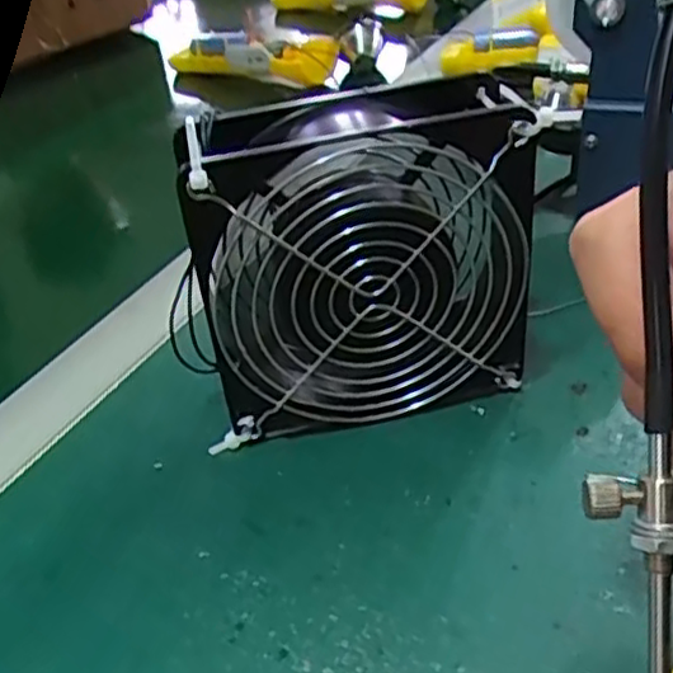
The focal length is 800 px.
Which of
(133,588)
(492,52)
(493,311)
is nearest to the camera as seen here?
(133,588)

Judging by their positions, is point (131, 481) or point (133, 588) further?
point (131, 481)

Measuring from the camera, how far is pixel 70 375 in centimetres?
37.4

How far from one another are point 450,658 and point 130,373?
19.5cm

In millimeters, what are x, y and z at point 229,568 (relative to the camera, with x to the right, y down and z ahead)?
(-37, 80, 276)

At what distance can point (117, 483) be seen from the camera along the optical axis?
313 mm

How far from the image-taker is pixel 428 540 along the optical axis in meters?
0.278

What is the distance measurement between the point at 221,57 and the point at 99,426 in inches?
16.52

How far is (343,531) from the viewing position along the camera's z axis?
285mm

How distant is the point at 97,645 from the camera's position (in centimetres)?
25.7

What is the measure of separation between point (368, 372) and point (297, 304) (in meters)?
0.044

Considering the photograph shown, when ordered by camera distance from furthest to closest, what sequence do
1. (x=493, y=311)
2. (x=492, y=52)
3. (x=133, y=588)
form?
1. (x=492, y=52)
2. (x=493, y=311)
3. (x=133, y=588)

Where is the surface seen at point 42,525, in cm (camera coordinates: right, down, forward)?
(-11.0, 7.0, 29.7)

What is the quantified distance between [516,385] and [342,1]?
1.879 feet

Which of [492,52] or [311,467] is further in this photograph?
[492,52]

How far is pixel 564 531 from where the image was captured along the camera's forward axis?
0.274 m

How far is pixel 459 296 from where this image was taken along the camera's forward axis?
29.8 centimetres

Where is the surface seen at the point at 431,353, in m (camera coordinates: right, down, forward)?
(0.036, 0.007, 0.309)

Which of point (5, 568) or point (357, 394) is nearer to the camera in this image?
point (5, 568)

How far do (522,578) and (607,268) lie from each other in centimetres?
13.9

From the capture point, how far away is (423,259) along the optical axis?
0.286 meters

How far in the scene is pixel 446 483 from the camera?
0.978 feet

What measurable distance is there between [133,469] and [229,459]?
0.127 feet
